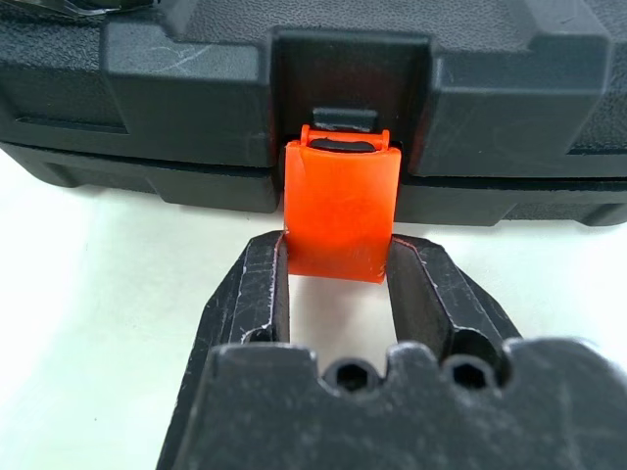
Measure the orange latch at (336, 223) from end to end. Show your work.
Actual size ≈ 3.7 cm
Edge pixels: (331, 278), (345, 131)
Size in pixels = √((345 − 331)² + (278 − 131)²) = 148 px
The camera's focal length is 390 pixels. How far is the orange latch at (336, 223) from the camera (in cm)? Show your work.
Depth = focal length × actual size / size in pixels = 390 × 3.7 / 148 = 9.8 cm
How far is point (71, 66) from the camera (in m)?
0.089
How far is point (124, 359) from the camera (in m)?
0.114
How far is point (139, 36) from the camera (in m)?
0.086
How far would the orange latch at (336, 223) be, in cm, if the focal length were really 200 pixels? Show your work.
Depth = focal length × actual size / size in pixels = 200 × 3.7 / 148 = 5.0 cm
